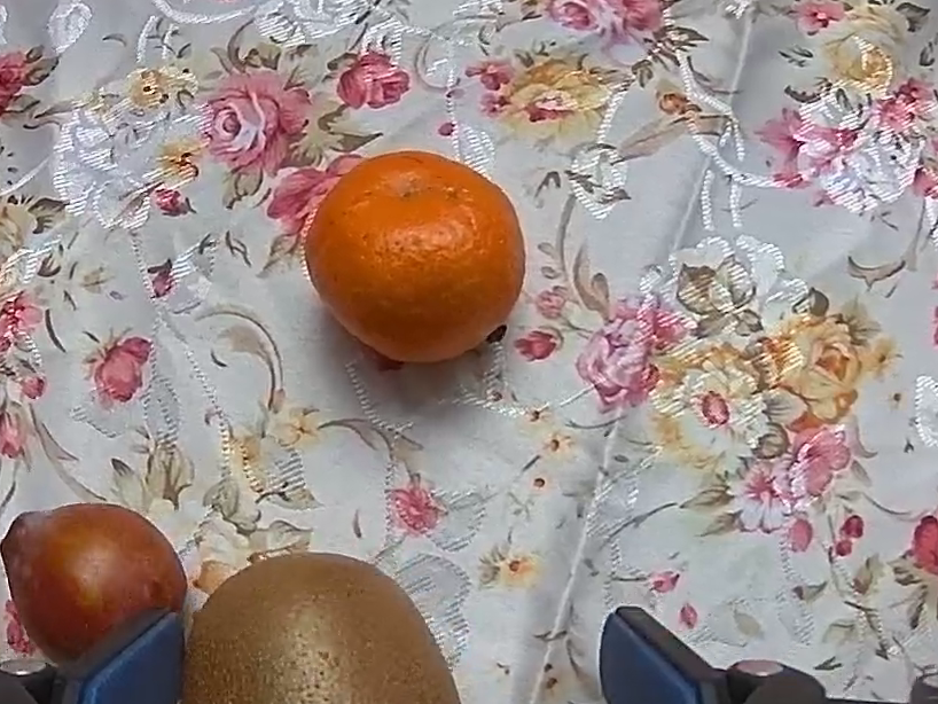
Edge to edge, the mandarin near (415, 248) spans 42 millimeters.
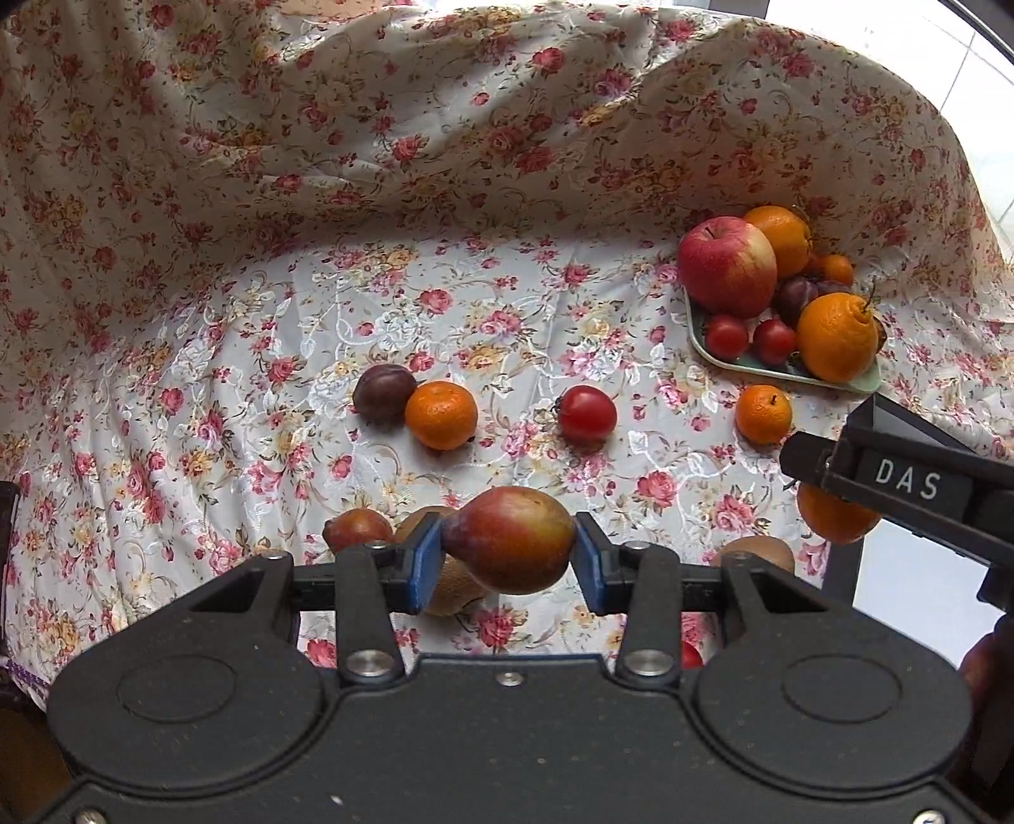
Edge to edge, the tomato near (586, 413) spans 35 millimeters.
